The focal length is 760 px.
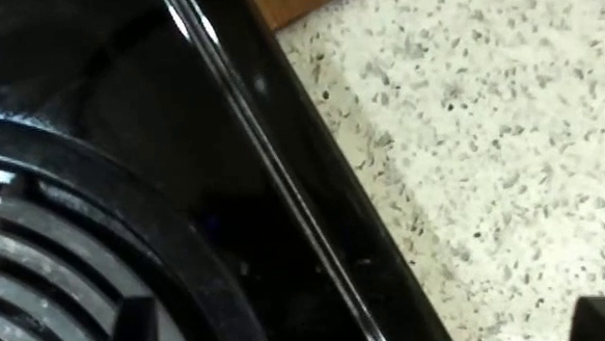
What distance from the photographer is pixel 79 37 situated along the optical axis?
0.244 m

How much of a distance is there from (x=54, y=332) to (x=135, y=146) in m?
0.064

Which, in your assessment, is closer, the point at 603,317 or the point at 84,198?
the point at 603,317

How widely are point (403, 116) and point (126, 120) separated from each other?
0.367 feet

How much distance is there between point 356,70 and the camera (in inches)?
11.94

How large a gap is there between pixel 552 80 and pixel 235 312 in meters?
0.156

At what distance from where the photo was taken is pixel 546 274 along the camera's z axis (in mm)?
300

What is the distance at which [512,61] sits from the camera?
306 millimetres

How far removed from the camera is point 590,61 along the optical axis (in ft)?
1.008

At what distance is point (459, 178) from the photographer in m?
0.301

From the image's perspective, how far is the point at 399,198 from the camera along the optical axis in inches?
11.79

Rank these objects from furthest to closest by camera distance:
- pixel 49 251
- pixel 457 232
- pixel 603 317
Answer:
pixel 457 232
pixel 49 251
pixel 603 317

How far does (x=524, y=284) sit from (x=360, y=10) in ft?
0.402

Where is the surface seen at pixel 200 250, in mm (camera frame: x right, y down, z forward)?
(-32, 25, 237)

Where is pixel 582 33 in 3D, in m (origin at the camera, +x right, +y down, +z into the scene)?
(0.105, -0.051, 0.308)

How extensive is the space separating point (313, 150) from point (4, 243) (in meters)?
0.100

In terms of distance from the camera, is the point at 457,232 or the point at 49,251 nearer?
the point at 49,251

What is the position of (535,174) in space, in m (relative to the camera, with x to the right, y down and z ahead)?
(0.088, 0.002, 0.303)

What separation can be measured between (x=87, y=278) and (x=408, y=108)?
14.2cm

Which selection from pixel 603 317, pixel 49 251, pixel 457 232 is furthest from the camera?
pixel 457 232

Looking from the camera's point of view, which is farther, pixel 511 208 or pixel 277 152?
pixel 511 208

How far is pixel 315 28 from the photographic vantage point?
0.304 m

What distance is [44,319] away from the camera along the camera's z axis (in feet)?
0.743
